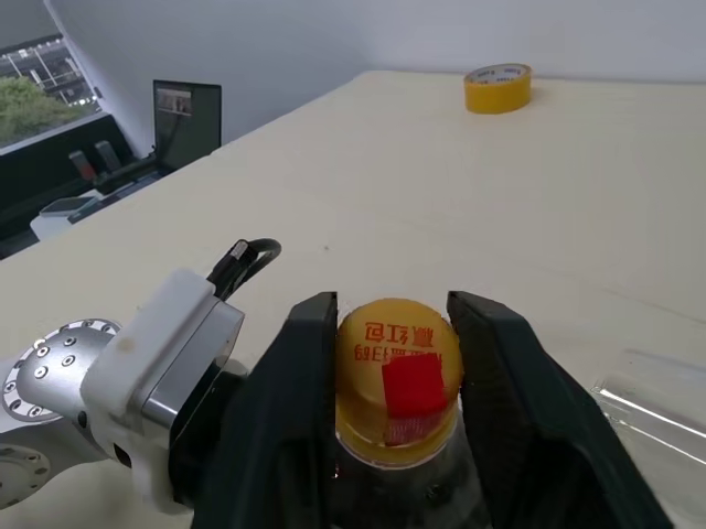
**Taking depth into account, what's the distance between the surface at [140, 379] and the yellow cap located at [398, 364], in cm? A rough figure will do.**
~7 cm

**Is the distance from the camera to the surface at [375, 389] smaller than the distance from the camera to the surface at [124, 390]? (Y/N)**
Y

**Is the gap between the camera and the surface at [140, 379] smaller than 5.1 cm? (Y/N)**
N

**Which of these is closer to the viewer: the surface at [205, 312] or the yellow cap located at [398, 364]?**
the yellow cap located at [398, 364]

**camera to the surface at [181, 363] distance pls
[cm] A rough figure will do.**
~12 cm

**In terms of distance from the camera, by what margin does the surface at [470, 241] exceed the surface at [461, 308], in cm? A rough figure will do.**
~29 cm

